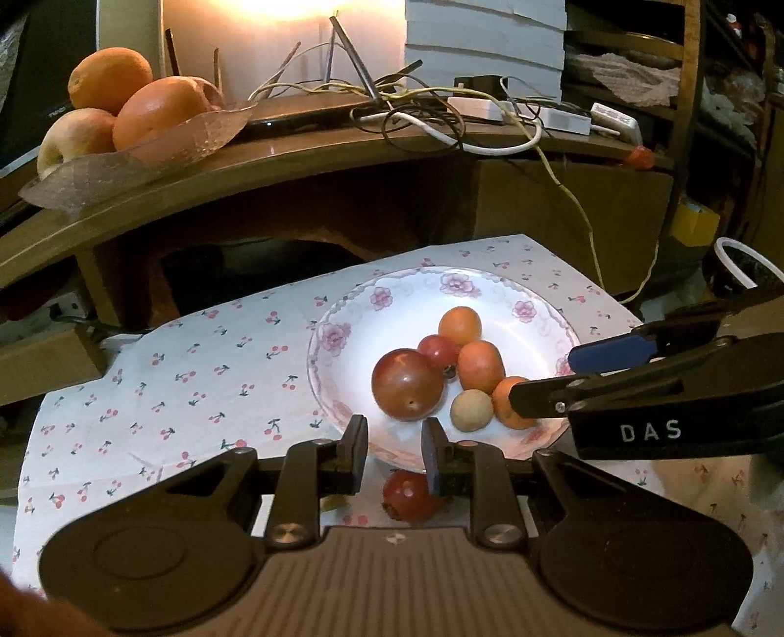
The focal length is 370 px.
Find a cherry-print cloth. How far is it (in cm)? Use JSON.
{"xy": [219, 379], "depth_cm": 25.3}
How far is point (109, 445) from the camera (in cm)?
19.9
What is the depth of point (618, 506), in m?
0.060
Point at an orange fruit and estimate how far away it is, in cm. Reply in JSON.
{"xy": [499, 397], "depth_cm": 20.1}
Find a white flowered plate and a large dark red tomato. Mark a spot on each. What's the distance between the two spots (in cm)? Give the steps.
White flowered plate: at (390, 312), depth ≈ 28.4 cm
Large dark red tomato: at (406, 383), depth ≈ 20.1 cm
Offset in the image plane ≈ 4.6 cm
Depth offset = 28.4 - 20.1 = 8.3 cm
Total distance = √(offset in the image plane² + depth offset²) = √(4.6² + 8.3²) = 9.5 cm
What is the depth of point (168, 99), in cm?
18.5
